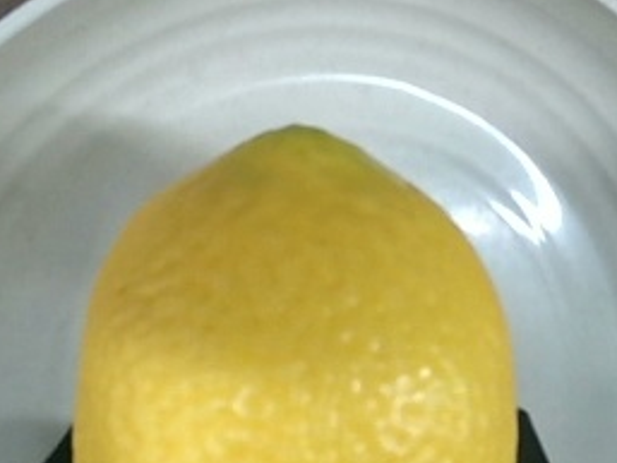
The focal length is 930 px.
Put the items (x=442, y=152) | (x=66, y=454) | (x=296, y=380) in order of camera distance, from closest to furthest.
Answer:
(x=296, y=380)
(x=66, y=454)
(x=442, y=152)

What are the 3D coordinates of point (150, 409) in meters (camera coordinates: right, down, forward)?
(-0.018, 0.020, 0.112)

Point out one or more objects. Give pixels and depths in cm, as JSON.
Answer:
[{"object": "lemon", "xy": [298, 406], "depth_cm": 10.8}]

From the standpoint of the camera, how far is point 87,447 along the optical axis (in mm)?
122

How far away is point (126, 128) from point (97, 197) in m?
0.01

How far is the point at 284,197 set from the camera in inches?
4.61

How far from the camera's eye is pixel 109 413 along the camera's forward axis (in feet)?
0.38

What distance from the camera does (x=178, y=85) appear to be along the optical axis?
174 millimetres

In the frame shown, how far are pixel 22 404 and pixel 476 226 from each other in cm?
9.5

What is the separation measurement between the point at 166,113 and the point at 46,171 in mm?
24

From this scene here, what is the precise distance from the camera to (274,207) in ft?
0.38

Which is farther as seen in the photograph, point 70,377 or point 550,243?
point 550,243

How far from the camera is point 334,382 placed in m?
0.11

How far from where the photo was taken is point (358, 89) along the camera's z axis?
18.5 cm

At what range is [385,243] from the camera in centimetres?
11.5

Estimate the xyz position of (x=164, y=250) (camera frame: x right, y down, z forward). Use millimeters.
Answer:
(-18, 2, 118)

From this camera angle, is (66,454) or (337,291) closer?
(337,291)

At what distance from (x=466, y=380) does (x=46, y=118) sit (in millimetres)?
90
